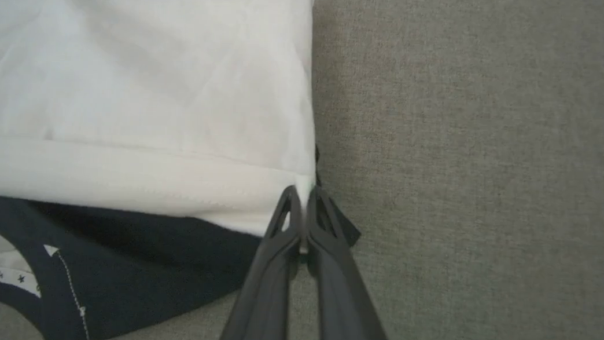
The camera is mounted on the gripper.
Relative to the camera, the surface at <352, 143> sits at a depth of 6.3 inches.
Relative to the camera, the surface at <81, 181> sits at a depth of 5.6 inches.
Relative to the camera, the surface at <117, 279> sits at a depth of 5.6 inches.
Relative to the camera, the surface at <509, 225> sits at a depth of 5.6 inches.
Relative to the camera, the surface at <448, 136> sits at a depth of 6.2 inches.
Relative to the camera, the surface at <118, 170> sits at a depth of 5.6 inches.
